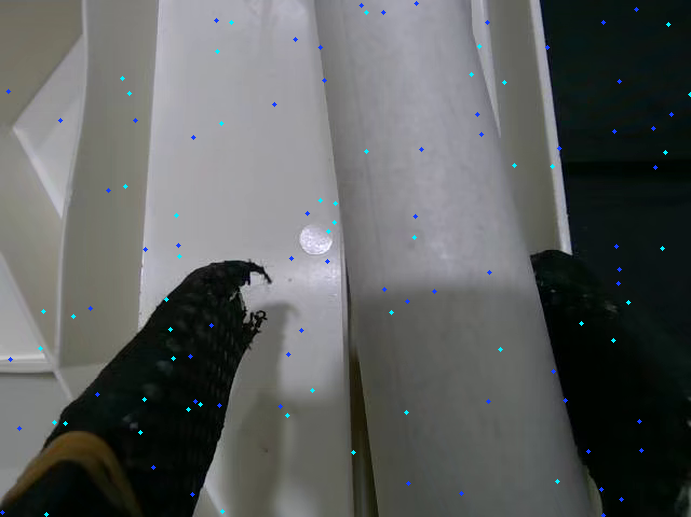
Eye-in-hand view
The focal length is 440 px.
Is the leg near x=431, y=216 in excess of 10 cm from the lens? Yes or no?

No

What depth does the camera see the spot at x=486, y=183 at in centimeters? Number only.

8.2

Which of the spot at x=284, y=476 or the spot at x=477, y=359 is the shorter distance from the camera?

spot at x=477, y=359

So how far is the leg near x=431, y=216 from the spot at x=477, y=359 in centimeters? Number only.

2.6

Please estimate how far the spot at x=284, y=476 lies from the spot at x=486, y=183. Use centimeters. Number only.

11.4

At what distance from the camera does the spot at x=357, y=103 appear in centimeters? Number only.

8.8

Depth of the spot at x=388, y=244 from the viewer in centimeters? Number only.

8.1

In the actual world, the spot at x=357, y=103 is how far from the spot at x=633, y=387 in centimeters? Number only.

6.8

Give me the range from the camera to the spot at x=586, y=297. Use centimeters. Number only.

7.3

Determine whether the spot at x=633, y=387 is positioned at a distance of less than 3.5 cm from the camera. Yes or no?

No

